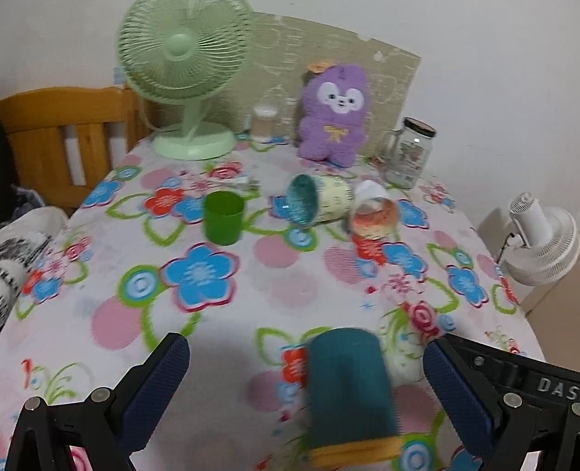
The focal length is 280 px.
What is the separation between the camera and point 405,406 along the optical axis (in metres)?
0.210

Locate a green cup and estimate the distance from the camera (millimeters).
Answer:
[223, 217], 302 millimeters

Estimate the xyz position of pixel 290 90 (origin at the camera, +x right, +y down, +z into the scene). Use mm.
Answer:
(-2, -321, 563)

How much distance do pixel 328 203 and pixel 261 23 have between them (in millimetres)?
432

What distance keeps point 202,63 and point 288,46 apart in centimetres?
24.1

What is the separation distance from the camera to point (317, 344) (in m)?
0.213

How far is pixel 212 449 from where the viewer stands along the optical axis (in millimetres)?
160

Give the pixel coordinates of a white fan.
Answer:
(539, 247)

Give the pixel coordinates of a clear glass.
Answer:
(372, 215)

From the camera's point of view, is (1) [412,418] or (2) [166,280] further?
(2) [166,280]

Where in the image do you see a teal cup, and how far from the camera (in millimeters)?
(350, 393), 167 millimeters

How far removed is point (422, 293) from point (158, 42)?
0.505m

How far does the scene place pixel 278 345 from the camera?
0.803ft

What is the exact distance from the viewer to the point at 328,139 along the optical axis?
0.526m

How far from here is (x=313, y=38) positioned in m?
0.486

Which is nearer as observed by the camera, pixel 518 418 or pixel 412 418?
pixel 518 418

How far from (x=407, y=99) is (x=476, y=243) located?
1.193ft

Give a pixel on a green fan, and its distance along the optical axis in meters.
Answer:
(185, 58), 0.328 meters

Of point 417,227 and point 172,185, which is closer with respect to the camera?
point 172,185

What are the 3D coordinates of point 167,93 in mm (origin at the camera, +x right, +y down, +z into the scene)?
(-196, -229, 378)

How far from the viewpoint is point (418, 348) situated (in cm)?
26.3

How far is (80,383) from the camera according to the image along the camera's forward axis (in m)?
0.167
